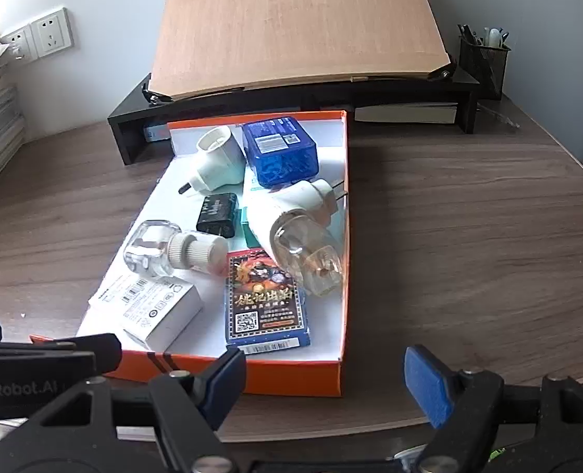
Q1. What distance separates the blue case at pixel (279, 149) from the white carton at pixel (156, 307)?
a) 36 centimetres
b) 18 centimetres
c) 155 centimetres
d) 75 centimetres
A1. b

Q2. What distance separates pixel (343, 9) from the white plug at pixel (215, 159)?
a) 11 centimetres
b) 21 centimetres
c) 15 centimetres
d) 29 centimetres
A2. d

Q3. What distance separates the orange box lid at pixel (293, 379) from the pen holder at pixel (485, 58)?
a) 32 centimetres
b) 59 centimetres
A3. b

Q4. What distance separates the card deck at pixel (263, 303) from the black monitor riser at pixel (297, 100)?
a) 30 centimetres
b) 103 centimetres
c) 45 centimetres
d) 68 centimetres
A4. a

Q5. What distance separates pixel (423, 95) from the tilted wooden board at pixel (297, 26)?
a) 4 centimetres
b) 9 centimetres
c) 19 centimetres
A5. c

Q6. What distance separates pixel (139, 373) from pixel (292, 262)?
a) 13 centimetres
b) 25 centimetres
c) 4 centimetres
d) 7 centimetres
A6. a

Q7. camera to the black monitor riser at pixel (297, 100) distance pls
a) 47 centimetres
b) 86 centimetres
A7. a

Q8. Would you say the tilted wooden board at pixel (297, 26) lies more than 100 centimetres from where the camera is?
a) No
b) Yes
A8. a

